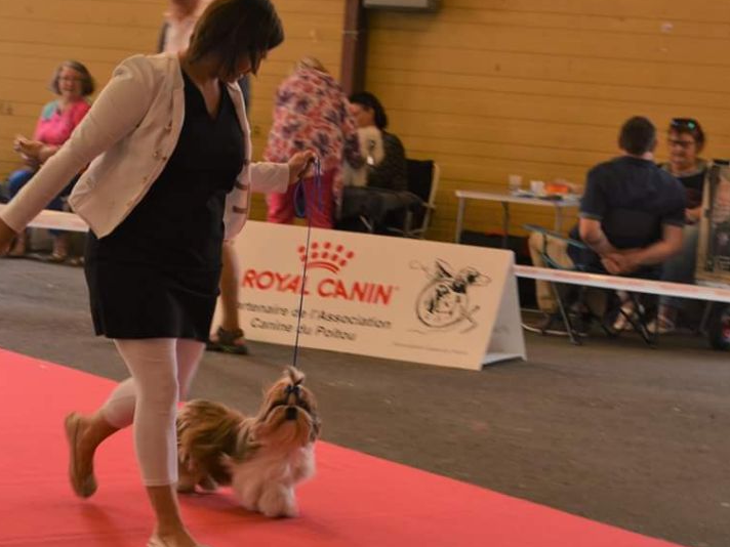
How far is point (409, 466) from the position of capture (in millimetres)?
4760

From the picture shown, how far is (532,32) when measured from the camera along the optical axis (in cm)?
1079

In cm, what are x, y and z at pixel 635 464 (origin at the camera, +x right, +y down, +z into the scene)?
(100, 71, 514)

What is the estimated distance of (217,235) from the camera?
11.2ft

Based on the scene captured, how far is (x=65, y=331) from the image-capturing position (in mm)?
7037

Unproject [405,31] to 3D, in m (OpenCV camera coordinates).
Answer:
(0.32, -1.93, 11.04)

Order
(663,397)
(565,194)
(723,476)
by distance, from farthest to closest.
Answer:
1. (565,194)
2. (663,397)
3. (723,476)

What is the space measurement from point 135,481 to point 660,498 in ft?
5.76

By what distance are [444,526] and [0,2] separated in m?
9.45

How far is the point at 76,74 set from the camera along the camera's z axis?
413 inches

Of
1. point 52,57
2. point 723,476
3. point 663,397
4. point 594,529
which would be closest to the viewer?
point 594,529

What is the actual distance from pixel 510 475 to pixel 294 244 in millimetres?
2869

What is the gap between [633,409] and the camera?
6.26 metres

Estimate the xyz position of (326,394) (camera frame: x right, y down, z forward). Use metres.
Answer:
(-0.17, 0.53, 5.98)

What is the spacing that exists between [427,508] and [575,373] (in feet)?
10.2

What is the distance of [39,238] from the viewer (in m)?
10.9

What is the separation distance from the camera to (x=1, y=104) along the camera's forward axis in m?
12.2

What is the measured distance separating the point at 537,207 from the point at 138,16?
151 inches

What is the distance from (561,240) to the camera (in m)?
8.48

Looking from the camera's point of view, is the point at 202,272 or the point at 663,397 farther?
the point at 663,397

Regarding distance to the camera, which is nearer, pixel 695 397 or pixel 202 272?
pixel 202 272

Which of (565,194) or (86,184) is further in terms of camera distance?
(565,194)

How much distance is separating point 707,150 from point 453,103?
2.00 m
